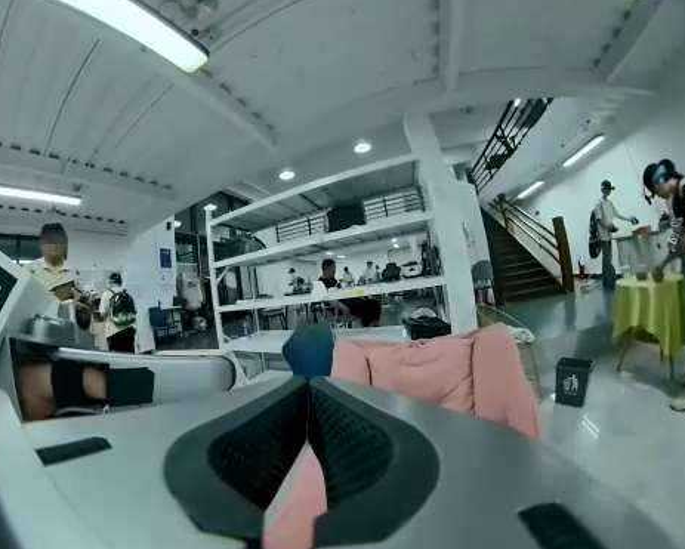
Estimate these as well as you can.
the surface at 339,227 camera range - 5.2 feet
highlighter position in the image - can't see any highlighter
sensor-to-surface at 255,216 distance - 6.6 feet
chair (x, y) - 443,366
